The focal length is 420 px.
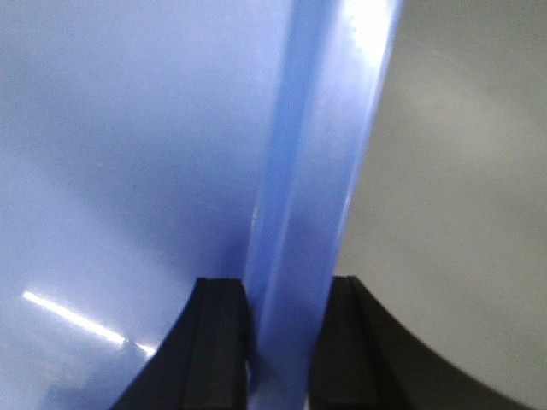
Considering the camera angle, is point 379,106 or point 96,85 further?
point 379,106

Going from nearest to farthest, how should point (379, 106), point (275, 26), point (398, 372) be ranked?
point (398, 372)
point (275, 26)
point (379, 106)

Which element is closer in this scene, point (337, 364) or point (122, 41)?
point (337, 364)

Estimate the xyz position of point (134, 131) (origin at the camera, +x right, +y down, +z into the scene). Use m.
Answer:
(-0.041, -0.018, 0.127)

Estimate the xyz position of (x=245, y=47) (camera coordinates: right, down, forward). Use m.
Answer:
(-0.008, -0.041, 0.122)

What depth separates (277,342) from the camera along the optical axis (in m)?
0.094

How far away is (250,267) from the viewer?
0.139 m

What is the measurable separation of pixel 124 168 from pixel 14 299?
0.067 m

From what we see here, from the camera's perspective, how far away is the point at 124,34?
12.1 cm

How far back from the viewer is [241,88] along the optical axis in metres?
0.126

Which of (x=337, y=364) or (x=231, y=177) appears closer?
(x=337, y=364)

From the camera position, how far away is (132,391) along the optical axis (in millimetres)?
69

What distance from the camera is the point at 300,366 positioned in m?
0.092

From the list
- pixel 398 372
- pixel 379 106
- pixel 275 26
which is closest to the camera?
pixel 398 372

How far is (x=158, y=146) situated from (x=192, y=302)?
55mm

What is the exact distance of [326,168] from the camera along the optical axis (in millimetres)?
91

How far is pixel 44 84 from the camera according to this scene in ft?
0.408

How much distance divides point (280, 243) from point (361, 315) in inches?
0.93

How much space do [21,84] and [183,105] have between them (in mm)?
49

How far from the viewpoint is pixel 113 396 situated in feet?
0.562

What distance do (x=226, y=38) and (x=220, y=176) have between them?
41 millimetres

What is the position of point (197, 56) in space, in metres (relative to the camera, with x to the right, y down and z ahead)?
(-0.022, -0.039, 0.122)

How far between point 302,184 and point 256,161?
1.66 inches
